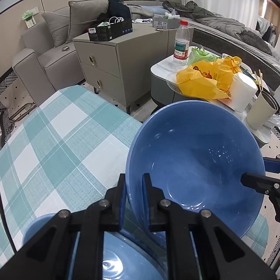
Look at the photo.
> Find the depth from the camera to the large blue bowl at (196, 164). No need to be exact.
18 cm
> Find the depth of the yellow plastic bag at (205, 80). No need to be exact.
31 cm
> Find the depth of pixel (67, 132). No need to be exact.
25 cm
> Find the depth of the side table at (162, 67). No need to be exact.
52 cm
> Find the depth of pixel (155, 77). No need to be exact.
50 cm
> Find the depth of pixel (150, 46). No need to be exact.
52 cm
